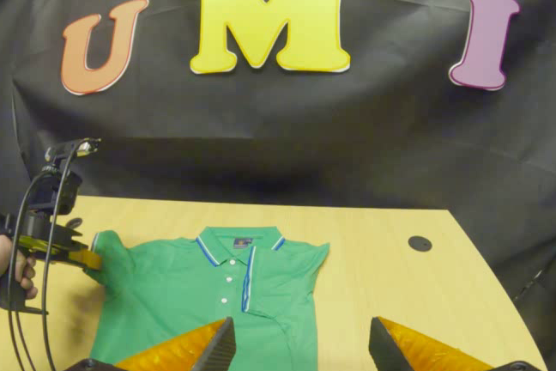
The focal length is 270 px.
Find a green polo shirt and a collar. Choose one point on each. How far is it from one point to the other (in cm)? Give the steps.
Green polo shirt: at (184, 281), depth ≈ 42.2 cm
Collar: at (264, 235), depth ≈ 55.3 cm
Offset in the image plane ≈ 14.5 cm
Depth offset = 55.3 - 42.2 = 13.1 cm
Straight-line distance = sqrt(offset in the image plane^2 + depth offset^2) = sqrt(14.5^2 + 13.1^2) = 19.5 cm
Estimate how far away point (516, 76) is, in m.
0.408
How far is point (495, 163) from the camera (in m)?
0.557
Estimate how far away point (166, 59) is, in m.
0.474
